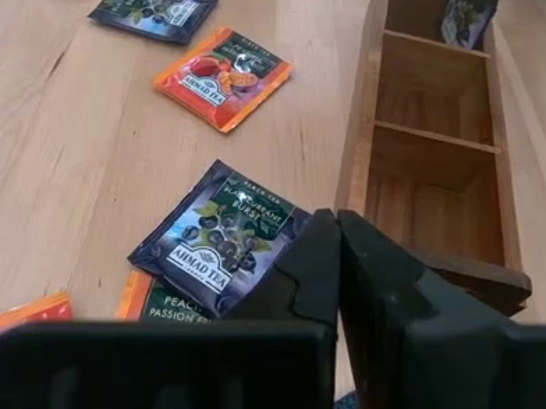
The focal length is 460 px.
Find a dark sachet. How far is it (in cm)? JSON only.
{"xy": [212, 249], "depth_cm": 23.0}
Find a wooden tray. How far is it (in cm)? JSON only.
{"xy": [425, 169], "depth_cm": 25.8}
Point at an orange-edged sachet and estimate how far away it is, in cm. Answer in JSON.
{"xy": [227, 75], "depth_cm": 30.5}
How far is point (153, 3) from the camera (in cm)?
34.2
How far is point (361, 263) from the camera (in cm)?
8.0
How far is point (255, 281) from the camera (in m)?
0.23
